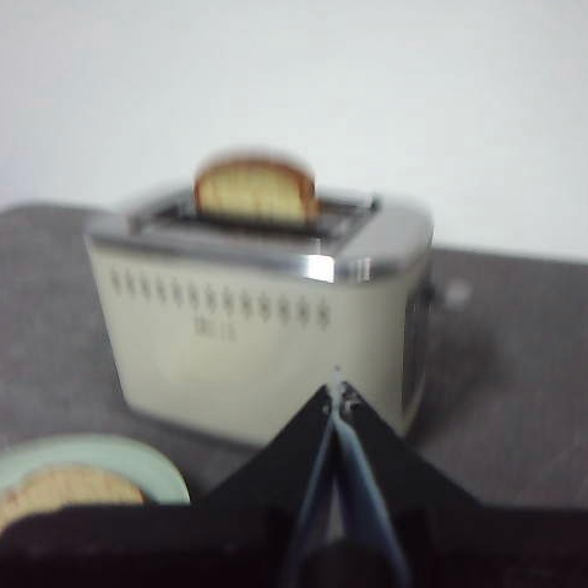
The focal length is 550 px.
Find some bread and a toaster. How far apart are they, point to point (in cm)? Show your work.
Bread: pixel (251, 189), depth ≈ 39.3 cm
Toaster: pixel (233, 317), depth ≈ 36.5 cm
Difference across the image ≈ 9.1 cm
Depth difference = 39.3 - 36.5 = 2.8 cm
Distance = sqrt(difference across the image^2 + depth difference^2) = sqrt(9.1^2 + 2.8^2) = 9.5 cm
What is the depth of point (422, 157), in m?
0.75
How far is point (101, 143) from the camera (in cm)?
91.6
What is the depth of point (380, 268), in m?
0.33
